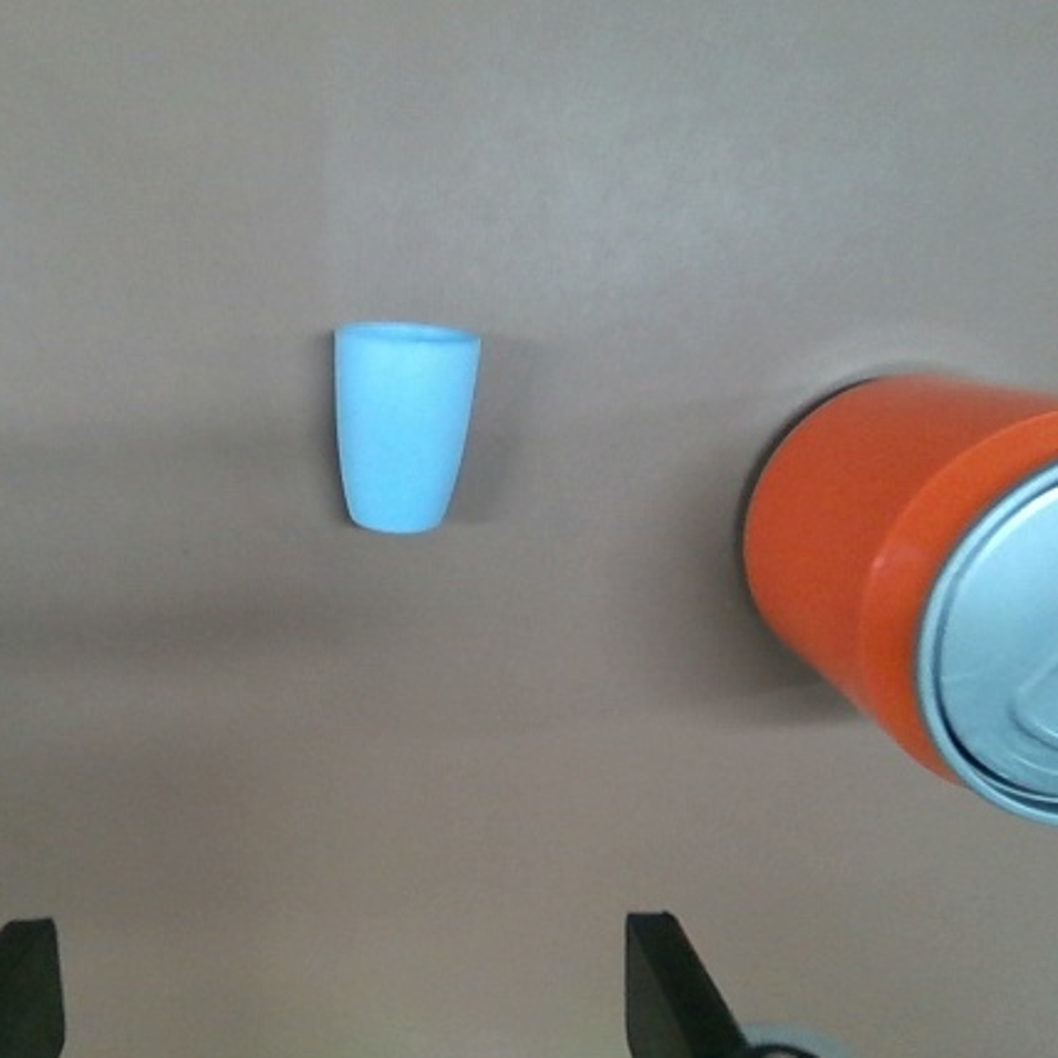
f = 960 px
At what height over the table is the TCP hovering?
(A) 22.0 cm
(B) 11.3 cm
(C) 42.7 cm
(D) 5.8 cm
(C)

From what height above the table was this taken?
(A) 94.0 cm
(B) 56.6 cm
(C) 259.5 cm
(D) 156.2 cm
(B)

